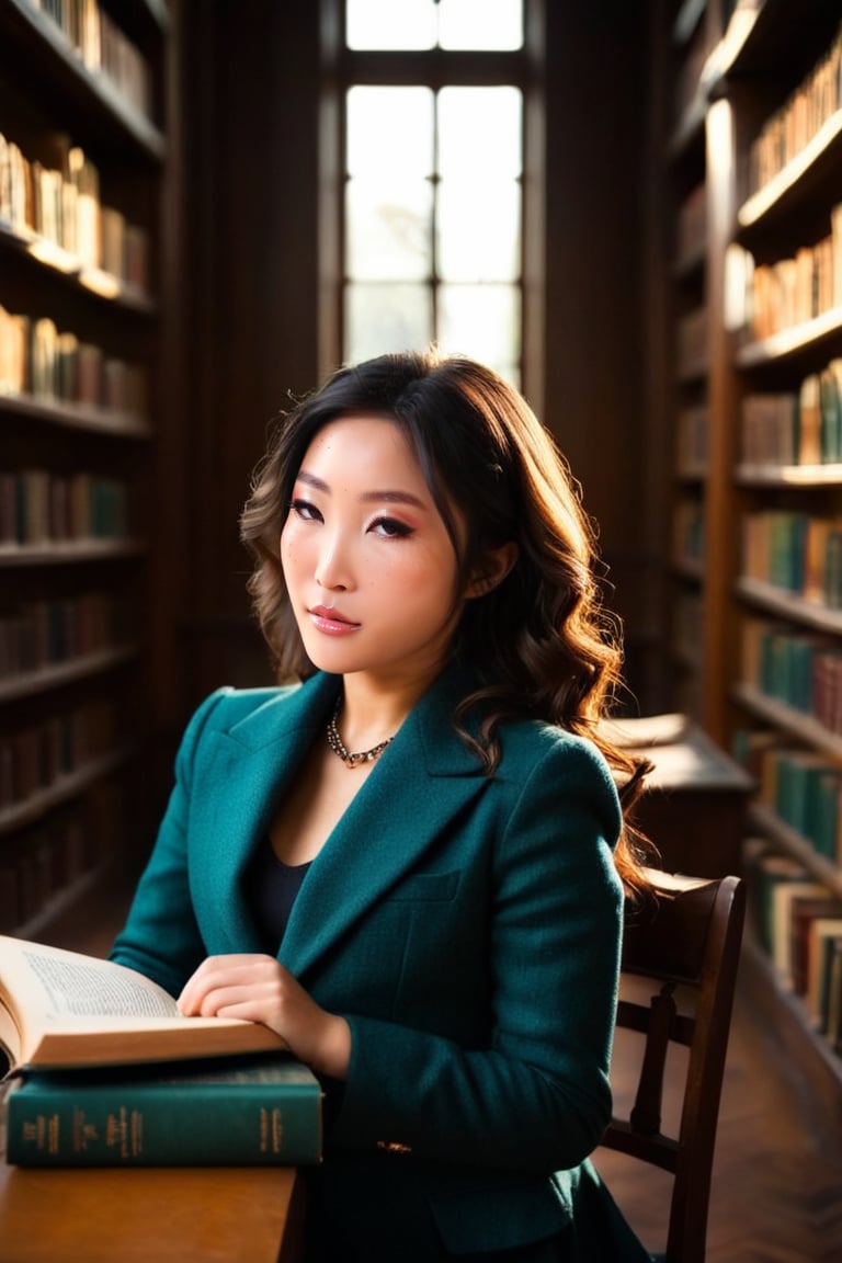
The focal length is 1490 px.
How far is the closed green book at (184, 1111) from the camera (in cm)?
106.7
